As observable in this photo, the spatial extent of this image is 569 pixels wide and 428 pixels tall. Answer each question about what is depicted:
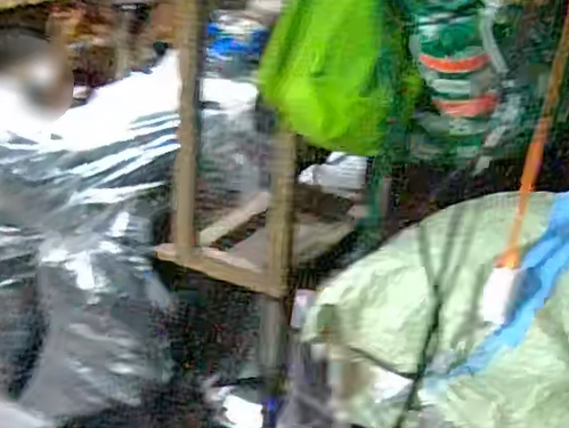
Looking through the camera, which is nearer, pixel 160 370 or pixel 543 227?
pixel 543 227

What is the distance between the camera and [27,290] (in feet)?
5.153

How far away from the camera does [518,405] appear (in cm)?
75.6

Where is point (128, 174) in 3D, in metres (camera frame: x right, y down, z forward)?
(-0.315, -0.080, 1.446)

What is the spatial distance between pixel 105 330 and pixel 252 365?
459 mm

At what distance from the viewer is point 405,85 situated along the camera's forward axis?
33.96 inches

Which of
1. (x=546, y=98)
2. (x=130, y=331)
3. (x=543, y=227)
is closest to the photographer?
(x=546, y=98)

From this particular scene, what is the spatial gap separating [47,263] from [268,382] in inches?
24.96

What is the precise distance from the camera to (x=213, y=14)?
145.4cm

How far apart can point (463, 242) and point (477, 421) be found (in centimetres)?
19.2

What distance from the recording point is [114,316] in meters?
1.379

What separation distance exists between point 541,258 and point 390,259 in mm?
179

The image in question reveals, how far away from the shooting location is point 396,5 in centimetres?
81.1

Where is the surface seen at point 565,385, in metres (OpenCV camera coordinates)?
(0.301, 0.183, 0.764)

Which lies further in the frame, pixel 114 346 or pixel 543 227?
pixel 114 346

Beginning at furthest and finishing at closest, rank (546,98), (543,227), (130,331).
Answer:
(130,331), (543,227), (546,98)

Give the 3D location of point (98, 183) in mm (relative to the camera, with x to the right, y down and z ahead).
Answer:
(-375, -62, 1448)

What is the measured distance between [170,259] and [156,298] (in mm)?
83

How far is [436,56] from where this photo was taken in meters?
0.857

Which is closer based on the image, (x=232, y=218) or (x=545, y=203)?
(x=545, y=203)

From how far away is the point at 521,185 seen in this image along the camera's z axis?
771 millimetres

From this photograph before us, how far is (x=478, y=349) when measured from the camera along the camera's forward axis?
827 millimetres

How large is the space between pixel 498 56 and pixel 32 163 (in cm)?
106.2
